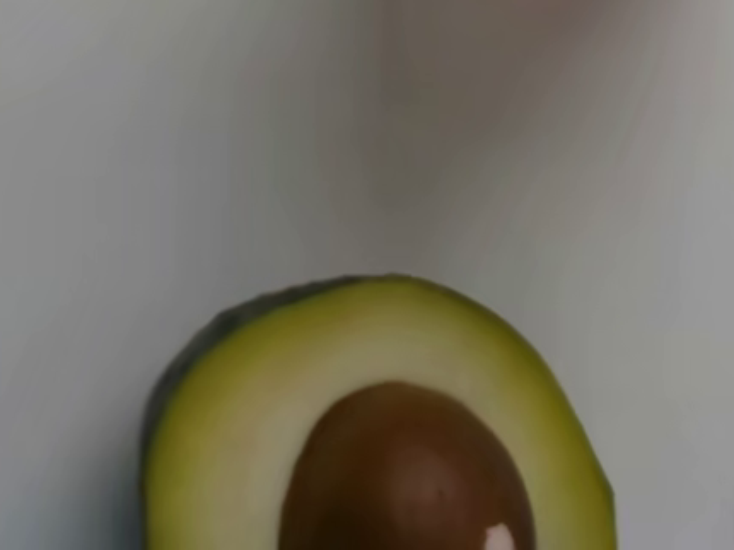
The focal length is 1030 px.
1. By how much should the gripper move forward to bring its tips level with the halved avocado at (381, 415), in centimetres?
0.6 centimetres forward.
